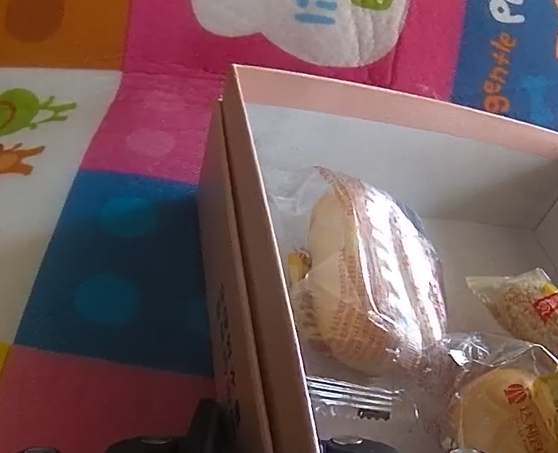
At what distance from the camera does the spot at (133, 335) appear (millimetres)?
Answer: Maybe 176 mm.
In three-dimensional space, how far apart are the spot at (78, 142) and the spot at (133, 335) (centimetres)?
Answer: Estimated: 11.8 cm.
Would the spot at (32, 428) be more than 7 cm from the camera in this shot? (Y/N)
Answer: Y
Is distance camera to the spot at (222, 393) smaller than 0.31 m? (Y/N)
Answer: Y
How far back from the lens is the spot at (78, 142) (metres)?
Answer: The spot at (78, 142) sits about 0.250 m away.
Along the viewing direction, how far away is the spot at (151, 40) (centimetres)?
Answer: 29.4 cm, roughly.
